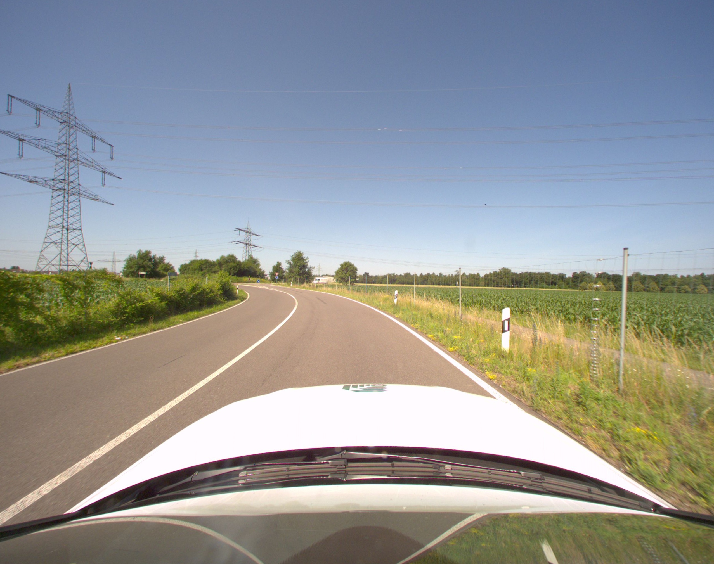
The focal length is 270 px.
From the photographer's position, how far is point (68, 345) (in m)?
7.44

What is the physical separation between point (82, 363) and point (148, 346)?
54.5 inches

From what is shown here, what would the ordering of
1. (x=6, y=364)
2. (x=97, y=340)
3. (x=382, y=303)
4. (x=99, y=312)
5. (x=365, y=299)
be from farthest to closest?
(x=365, y=299), (x=382, y=303), (x=99, y=312), (x=97, y=340), (x=6, y=364)

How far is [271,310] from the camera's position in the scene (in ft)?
51.6

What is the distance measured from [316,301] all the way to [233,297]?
864 centimetres

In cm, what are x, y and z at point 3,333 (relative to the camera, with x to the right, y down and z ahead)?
(-853, 122, 668)

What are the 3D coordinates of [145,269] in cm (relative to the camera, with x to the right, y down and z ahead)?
(-6132, -356, 7959)

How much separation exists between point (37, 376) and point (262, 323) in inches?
234

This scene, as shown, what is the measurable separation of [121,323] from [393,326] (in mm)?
9921

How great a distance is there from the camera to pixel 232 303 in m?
19.9

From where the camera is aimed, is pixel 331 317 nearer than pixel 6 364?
No

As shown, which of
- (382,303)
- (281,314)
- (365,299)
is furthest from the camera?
(365,299)

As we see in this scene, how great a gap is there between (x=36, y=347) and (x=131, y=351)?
8.43 ft

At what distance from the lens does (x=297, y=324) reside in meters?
10.2

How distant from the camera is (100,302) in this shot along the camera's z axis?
956 cm

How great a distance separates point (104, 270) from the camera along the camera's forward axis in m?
55.0

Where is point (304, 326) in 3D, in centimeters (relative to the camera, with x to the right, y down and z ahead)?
(-188, 156, 970)

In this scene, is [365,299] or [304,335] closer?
[304,335]

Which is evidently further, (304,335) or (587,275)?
(304,335)

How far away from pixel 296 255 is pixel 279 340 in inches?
2499

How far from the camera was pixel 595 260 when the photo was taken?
4.04 metres

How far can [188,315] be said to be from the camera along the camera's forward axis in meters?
13.4

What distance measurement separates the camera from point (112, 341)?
7924mm
